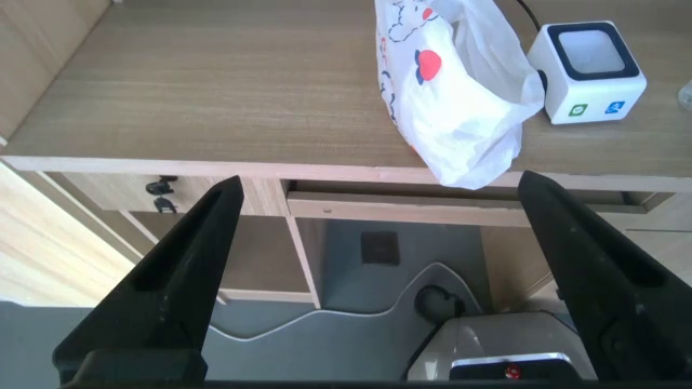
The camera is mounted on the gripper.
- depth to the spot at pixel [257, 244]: 1.037 meters
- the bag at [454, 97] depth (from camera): 0.304 meters
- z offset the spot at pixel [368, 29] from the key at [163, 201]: 0.082 meters
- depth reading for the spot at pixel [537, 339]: 0.796 meters
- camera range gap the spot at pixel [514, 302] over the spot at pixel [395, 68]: 0.561 meters
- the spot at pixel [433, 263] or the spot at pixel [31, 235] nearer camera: The spot at pixel [31, 235]
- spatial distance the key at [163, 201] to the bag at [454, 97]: 0.388 meters
